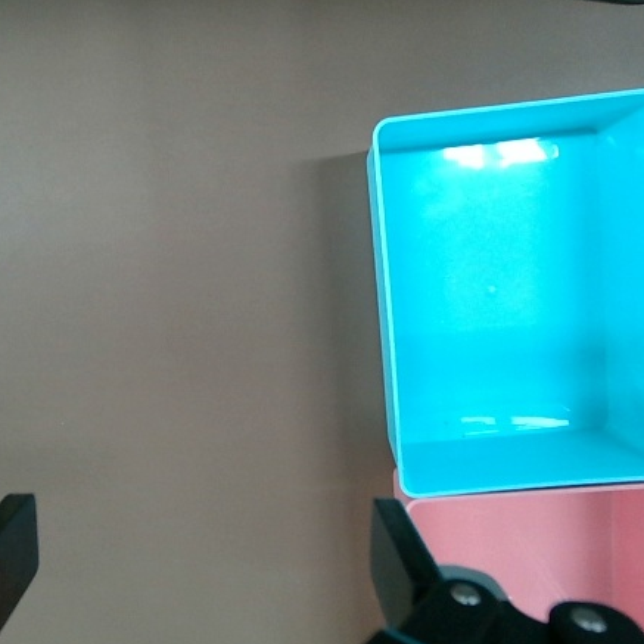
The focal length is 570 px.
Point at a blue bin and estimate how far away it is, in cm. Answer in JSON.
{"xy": [529, 220], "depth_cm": 54.4}
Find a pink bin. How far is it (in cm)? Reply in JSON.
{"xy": [604, 544], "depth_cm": 56.9}
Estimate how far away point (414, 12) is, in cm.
52.5
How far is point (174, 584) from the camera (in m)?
0.608
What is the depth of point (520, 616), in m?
0.106
